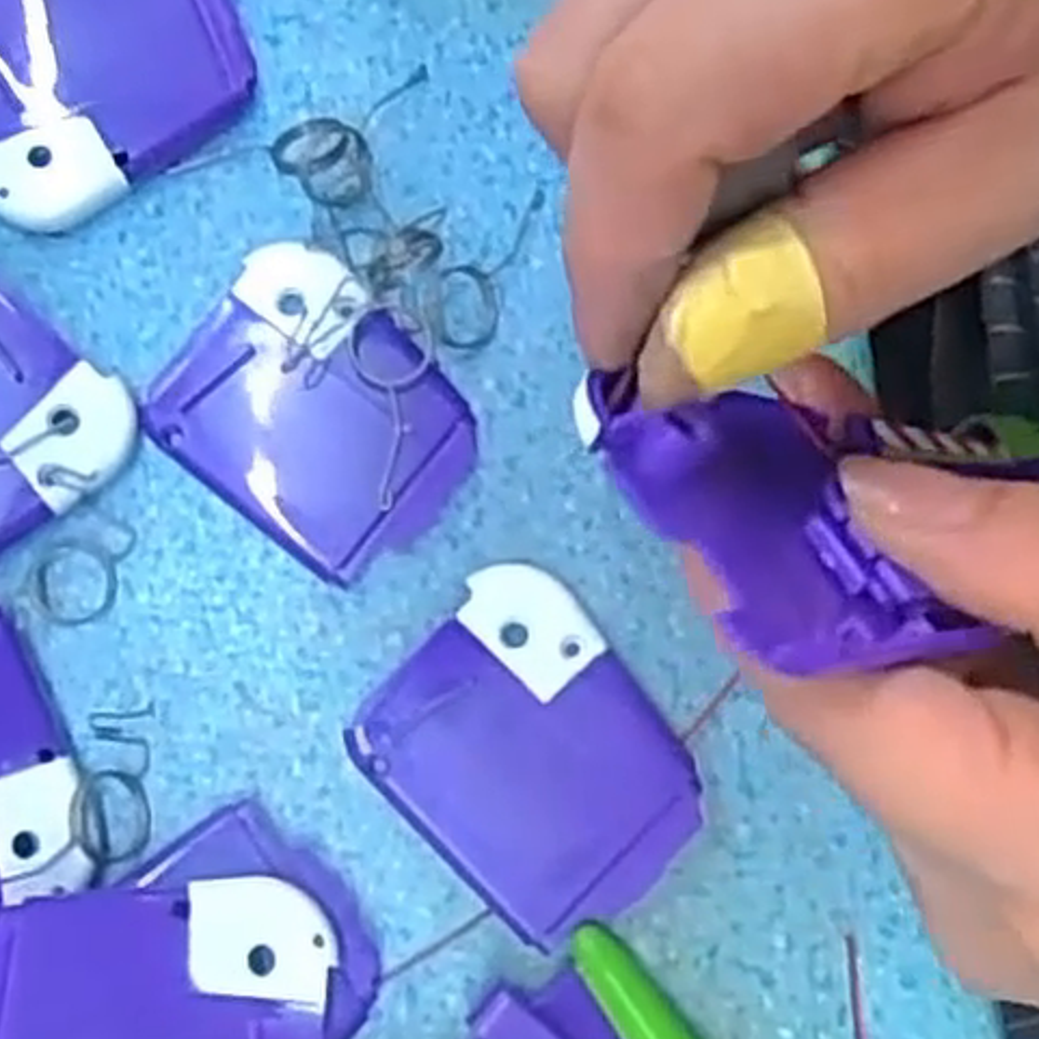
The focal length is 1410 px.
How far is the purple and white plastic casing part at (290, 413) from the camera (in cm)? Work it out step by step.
Opposite edges: (206, 321), (442, 513)
Actual span: about 6.2 cm
Span in pixels = sqrt((442 - 206)^2 + (513 - 321)^2) = 304 px
Depth = focal length * actual span / span in pixels = 1410 * 6.2 / 304 = 28.8 cm
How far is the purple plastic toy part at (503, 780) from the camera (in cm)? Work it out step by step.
Opposite edges: (425, 638), (659, 882)
Actual span: about 6.5 cm
Span in pixels = sqrt((659 - 425)^2 + (882 - 638)^2) = 338 px
Depth = focal length * actual span / span in pixels = 1410 * 6.5 / 338 = 27.1 cm
